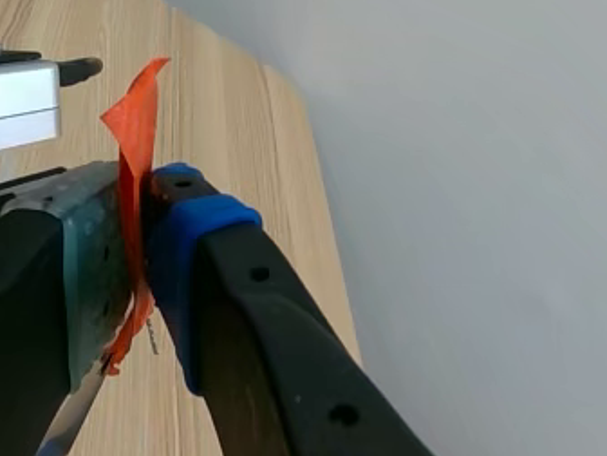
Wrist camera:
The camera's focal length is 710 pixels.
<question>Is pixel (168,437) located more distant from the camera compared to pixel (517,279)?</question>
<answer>No</answer>
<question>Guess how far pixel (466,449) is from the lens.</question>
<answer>112.2 centimeters</answer>
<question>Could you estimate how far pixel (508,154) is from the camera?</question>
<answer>93.1 centimeters</answer>
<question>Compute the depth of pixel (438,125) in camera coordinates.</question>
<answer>94.7 centimeters</answer>
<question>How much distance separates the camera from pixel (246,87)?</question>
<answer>89.0 centimeters</answer>
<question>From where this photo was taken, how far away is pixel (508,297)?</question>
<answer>100.7 centimeters</answer>
